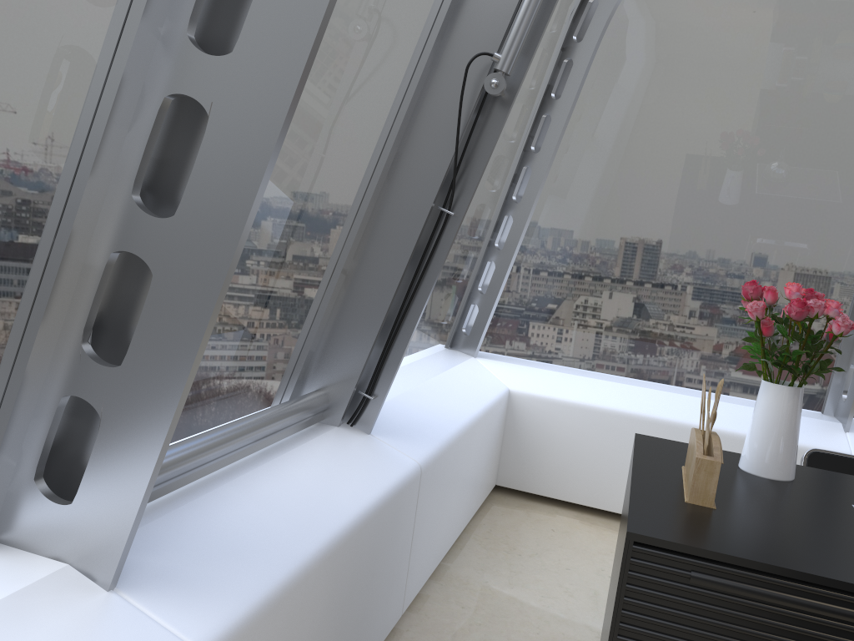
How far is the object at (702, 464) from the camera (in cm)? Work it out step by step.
Opposite edges: (712, 431), (700, 505)
Physical span: about 21.0 cm
Apparent span = sqrt((712 - 700)^2 + (505 - 431)^2) = 75 px
Focal length: about 740 px
Distance from the camera = focal length * physical span / apparent span = 740 * 21.0 / 75 = 207.2 cm
